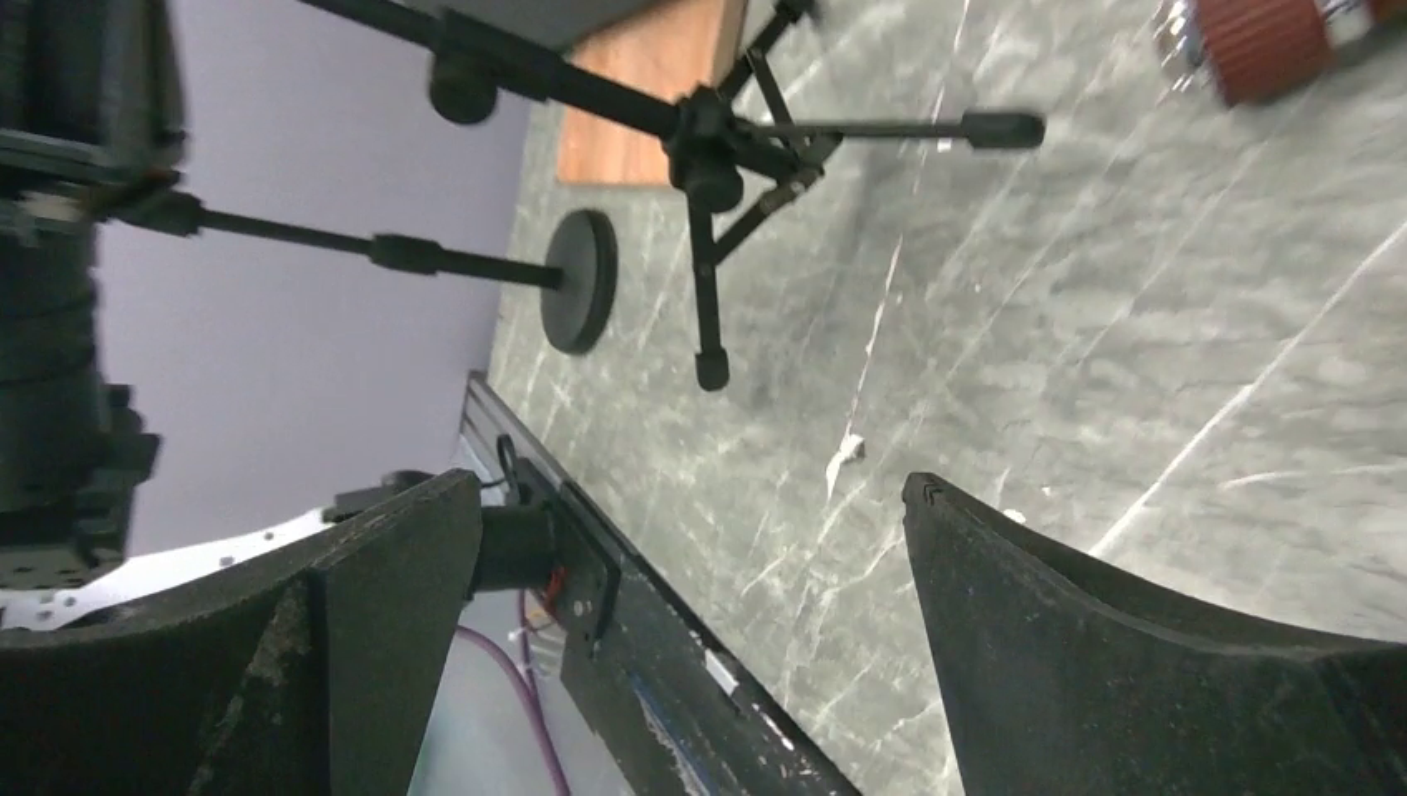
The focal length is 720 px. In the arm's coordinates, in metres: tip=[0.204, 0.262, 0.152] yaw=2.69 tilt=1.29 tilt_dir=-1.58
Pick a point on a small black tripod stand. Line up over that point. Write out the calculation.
Small black tripod stand: pixel (720, 145)
Spot straight below the gripper: (1073, 497)
Offset right in the image ≈ -0.070 m
Offset up in the image ≈ 0.127 m
Image right, in the arm's axes = (cos(yaw), sin(yaw)) = (cos(2.69), sin(2.69)) = (-0.900, 0.436)
Image up, in the arm's axes = (-sin(yaw), cos(yaw)) = (-0.436, -0.900)
Move = offset right × image right + offset up × image up = -0.070 × (-0.900, 0.436) + 0.127 × (-0.436, -0.900) = (0.008, -0.145) m
Goal = tip + move = (0.204, 0.262) + (0.008, -0.145) = (0.212, 0.117) m
Length of the move = √(0.008² + (-0.145)²) = 0.145 m
Lined up already (within 0.02 m)? 0.145 ≥ 0.02, so no
